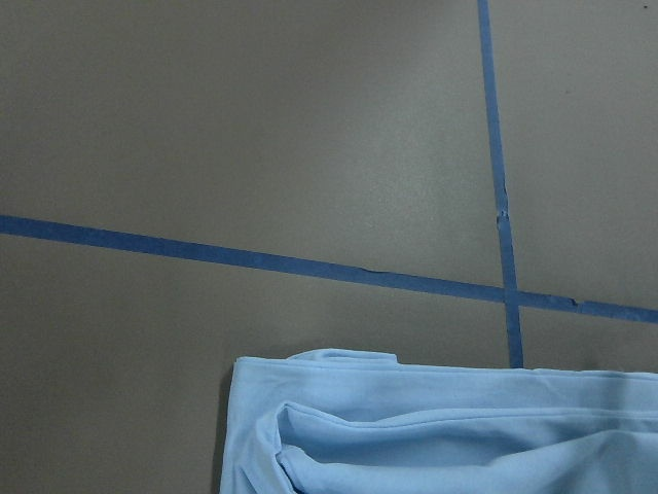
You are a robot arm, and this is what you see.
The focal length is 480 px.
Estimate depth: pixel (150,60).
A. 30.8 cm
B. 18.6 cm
A
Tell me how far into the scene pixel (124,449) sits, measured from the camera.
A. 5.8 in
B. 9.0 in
B
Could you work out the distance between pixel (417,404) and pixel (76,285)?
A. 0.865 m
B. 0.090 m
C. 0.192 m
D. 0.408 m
C
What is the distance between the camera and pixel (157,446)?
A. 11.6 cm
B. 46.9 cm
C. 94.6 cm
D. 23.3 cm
D
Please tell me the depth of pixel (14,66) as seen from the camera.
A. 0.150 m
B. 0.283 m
B
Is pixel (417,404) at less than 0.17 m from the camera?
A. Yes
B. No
B
